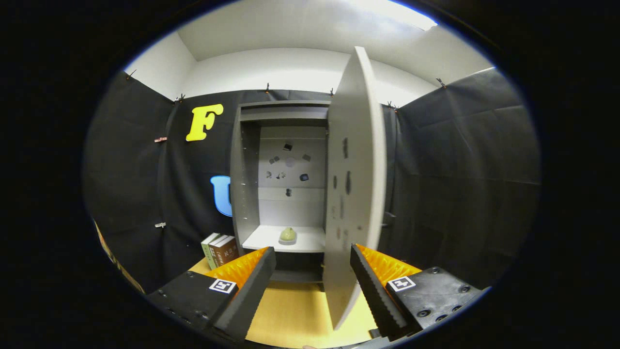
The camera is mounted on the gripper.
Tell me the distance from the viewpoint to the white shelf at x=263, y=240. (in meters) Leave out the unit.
0.616
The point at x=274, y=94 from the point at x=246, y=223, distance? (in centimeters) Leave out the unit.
91.8
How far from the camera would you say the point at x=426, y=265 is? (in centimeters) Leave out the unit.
63.6
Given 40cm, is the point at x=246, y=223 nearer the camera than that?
no
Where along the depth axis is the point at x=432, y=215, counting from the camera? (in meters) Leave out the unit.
0.700
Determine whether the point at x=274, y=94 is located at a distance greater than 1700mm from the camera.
no
